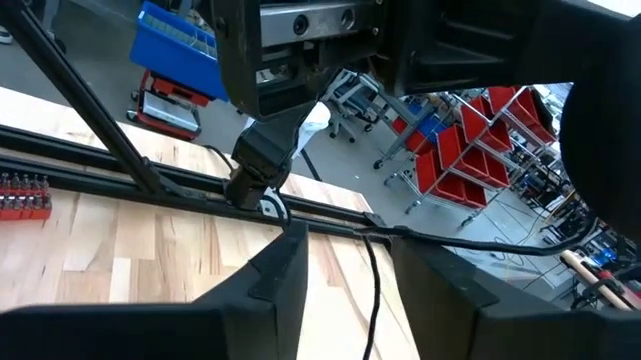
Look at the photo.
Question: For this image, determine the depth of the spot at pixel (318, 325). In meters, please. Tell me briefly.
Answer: The estimated depth of the spot at pixel (318, 325) from the camera is 0.456 m.

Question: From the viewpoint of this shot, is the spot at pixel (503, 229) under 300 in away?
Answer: yes

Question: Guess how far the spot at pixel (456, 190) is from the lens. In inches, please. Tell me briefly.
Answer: The distance from the camera to the spot at pixel (456, 190) is 130.4 in.

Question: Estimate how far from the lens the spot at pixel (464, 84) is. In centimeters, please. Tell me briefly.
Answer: From the lens, the spot at pixel (464, 84) is about 12.2 cm away.

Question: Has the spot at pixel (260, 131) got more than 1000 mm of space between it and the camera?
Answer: no

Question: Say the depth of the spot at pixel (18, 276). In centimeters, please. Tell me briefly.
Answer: The camera is separated from the spot at pixel (18, 276) by 29.7 cm.

